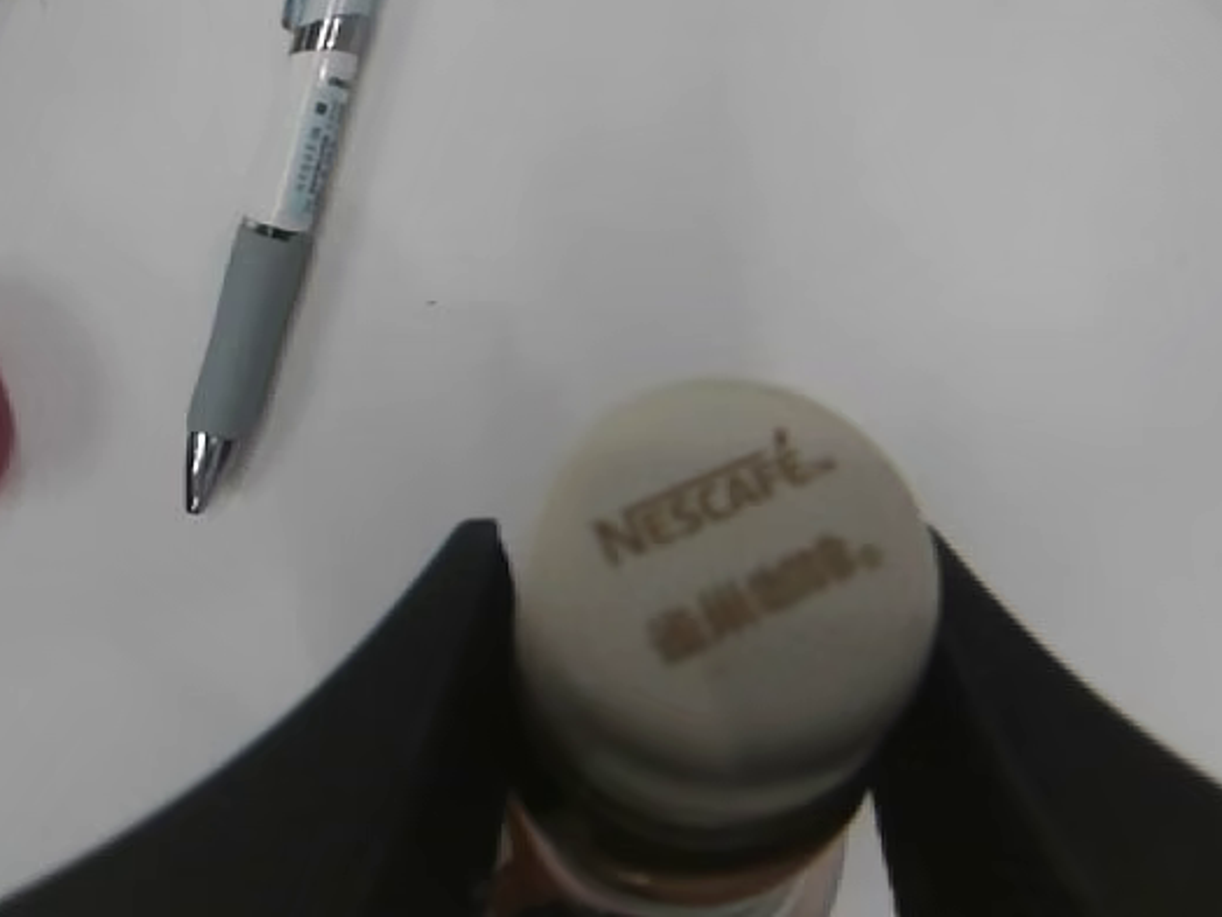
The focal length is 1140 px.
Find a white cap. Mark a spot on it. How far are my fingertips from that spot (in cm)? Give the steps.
Where the fingertips would meet: at (686, 553), depth: about 12.1 cm
White cap: at (731, 579), depth: about 8.3 cm
Ahead = object depth - fingertip depth = 8.3 - 12.1 = -3.8 cm
Right of the fingertips: about 0.4 cm
Down from the fingertips: about -0.6 cm
Straight-line distance = sqrt(ahead^2 + right^2 + down^2) = sqrt((-3.8)^2 + 0.4^2 + (-0.6)^2) = 3.9 cm
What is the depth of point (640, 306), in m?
0.223
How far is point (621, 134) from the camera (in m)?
0.219
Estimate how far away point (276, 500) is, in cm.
22.1
